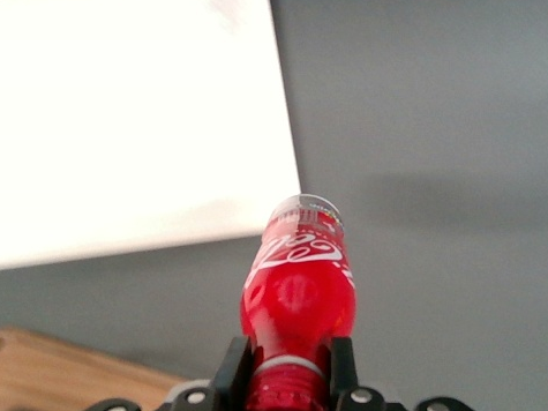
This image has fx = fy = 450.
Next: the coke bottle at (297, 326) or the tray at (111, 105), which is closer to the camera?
The coke bottle is closer to the camera.

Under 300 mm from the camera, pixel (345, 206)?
No.

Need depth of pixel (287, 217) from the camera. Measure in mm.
Somewhere near 227 mm.

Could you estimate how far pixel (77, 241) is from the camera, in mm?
Approximately 462 mm.

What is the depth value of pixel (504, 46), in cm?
38 cm from the camera.

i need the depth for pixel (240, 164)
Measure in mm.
Close to 424 mm.

